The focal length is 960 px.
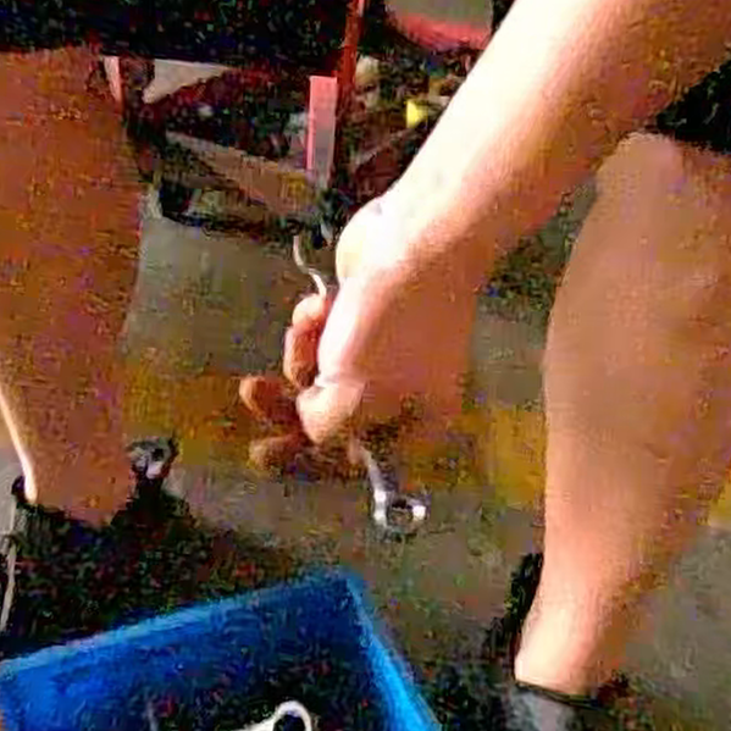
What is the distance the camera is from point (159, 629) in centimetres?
61.0

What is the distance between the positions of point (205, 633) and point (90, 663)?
0.239 ft

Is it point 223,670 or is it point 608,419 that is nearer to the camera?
point 608,419

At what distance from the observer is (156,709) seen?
590 millimetres

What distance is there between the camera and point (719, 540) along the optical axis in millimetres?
479

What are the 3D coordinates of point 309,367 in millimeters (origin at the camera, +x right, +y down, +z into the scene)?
(-25, 1, 417)

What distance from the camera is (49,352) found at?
653mm

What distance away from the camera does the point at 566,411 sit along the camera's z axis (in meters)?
0.511

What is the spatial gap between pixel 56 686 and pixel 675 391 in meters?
0.392

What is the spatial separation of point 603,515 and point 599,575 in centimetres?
3.7

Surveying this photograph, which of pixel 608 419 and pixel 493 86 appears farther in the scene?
pixel 608 419

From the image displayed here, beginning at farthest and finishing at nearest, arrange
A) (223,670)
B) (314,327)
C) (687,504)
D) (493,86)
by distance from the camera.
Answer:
(223,670) > (687,504) > (314,327) > (493,86)

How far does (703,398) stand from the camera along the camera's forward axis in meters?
0.458

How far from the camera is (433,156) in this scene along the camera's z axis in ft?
1.204

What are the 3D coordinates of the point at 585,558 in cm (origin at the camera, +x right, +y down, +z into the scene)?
(12.1, 10.6, 53.5)

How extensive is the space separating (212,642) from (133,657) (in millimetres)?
50

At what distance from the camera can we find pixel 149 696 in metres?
0.592

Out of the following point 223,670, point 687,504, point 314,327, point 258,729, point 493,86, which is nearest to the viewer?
point 493,86

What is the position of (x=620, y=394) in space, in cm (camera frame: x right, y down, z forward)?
(12.8, 1.5, 48.6)

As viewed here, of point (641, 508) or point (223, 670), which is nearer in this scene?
point (641, 508)

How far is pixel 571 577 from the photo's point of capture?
544 millimetres

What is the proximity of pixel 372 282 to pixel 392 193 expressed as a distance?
0.037 metres

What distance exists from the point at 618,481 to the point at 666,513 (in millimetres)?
29
